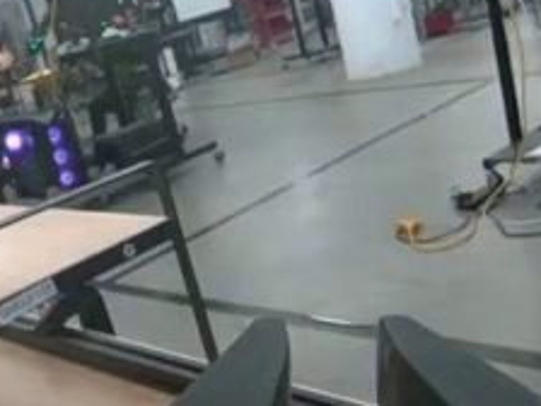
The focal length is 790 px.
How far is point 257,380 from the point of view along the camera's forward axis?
0.273ft

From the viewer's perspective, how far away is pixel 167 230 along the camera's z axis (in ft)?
1.462

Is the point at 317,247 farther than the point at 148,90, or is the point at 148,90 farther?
the point at 148,90

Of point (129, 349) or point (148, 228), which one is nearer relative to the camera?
point (148, 228)

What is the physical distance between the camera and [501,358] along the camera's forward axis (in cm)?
218.4

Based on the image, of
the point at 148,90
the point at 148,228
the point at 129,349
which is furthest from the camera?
the point at 148,90

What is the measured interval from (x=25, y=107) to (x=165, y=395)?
4611 millimetres

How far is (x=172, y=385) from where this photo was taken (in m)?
0.571

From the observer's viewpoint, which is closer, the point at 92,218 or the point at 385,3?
the point at 92,218

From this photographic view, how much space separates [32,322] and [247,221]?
319.2 cm

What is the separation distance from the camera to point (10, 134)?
471.5 cm

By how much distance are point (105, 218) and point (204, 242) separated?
329.3 cm

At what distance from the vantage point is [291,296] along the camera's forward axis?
292.4 cm

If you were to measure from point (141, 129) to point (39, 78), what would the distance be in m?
0.695

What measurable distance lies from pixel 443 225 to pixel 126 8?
2889mm

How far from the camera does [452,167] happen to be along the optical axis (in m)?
3.956

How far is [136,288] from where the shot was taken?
11.247 feet

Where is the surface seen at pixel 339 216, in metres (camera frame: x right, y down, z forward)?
(0.321, 0.064, 3.714)

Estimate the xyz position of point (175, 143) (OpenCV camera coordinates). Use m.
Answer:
(-0.625, -0.384, 5.123)

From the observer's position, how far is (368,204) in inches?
148.06

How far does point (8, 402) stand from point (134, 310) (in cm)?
262.0

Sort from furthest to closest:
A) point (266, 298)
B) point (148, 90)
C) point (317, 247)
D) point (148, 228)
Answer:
1. point (148, 90)
2. point (317, 247)
3. point (266, 298)
4. point (148, 228)

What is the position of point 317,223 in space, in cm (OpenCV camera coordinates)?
(21.6, 9.7, 366.4)
